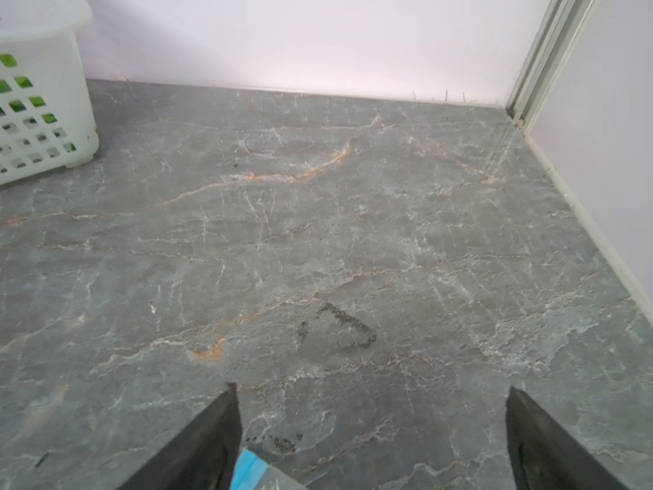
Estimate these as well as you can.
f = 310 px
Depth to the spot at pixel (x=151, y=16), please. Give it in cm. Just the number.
36.9

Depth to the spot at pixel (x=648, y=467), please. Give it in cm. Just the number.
14.7

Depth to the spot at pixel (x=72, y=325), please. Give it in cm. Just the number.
20.7

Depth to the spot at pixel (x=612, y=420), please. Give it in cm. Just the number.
16.1

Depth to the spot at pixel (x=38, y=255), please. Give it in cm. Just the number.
23.7

